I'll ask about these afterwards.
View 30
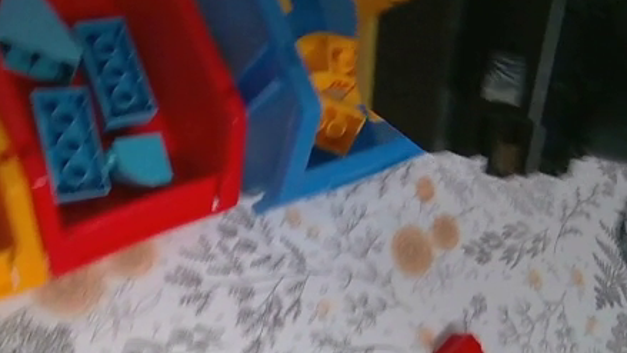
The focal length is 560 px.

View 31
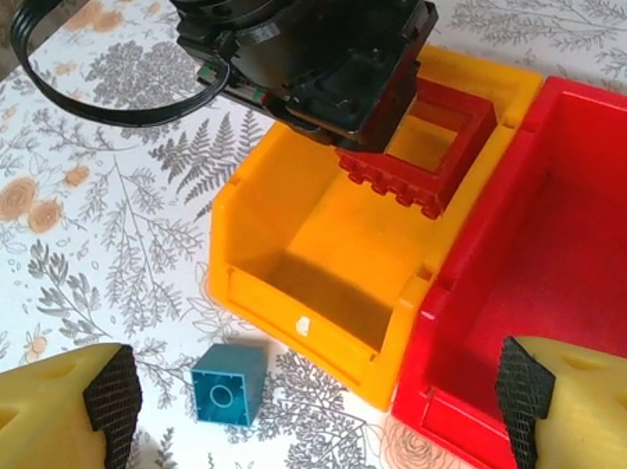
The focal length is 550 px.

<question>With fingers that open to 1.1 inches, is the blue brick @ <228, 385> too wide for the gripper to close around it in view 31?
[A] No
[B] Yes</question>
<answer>[B] Yes</answer>
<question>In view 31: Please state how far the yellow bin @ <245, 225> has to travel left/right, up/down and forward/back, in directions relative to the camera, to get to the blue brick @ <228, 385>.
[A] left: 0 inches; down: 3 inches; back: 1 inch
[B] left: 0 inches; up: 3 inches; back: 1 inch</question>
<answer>[A] left: 0 inches; down: 3 inches; back: 1 inch</answer>
